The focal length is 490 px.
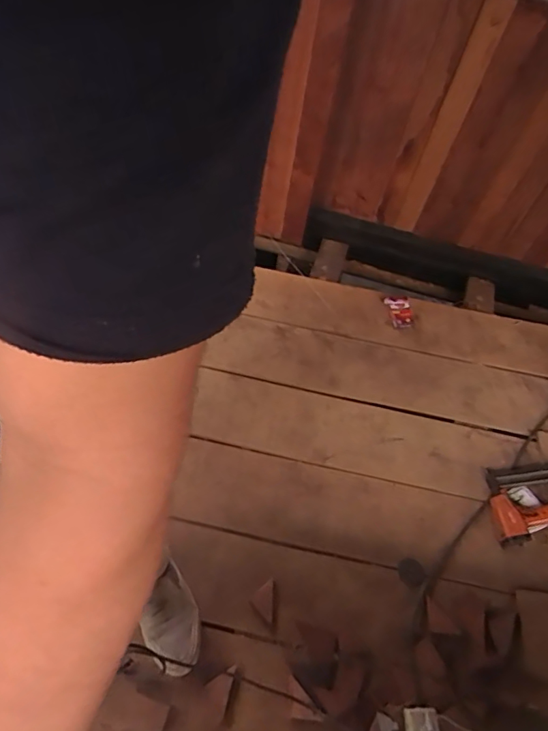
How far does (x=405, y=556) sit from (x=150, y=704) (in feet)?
1.924

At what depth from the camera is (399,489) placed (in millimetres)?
1164

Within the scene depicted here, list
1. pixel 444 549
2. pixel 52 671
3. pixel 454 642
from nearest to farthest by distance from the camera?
pixel 52 671
pixel 454 642
pixel 444 549

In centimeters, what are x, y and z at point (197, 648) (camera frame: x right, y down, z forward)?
(-14.6, 54.0, 93.8)

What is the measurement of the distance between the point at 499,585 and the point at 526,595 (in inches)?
2.25

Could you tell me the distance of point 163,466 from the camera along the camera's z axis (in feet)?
0.654

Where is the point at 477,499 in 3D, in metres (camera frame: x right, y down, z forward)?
(0.473, 0.311, 1.144)

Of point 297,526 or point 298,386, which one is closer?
point 297,526

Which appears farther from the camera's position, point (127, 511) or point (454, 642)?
point (454, 642)

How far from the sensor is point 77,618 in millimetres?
203

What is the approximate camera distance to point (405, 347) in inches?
53.63

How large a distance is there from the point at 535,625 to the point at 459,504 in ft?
0.894

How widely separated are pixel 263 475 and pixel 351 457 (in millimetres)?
223

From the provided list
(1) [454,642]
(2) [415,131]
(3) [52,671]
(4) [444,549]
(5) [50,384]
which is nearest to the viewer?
(5) [50,384]

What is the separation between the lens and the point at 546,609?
3.399 feet

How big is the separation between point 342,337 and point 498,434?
1.578 ft

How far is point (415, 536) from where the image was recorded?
1.119 m

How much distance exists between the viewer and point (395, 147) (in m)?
1.330

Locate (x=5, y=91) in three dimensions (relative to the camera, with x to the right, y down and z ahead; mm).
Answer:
(-67, -68, 123)

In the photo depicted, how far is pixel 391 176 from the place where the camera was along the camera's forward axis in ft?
4.540

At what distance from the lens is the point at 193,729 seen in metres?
0.882

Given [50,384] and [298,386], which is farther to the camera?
[298,386]

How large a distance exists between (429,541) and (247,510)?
419 mm
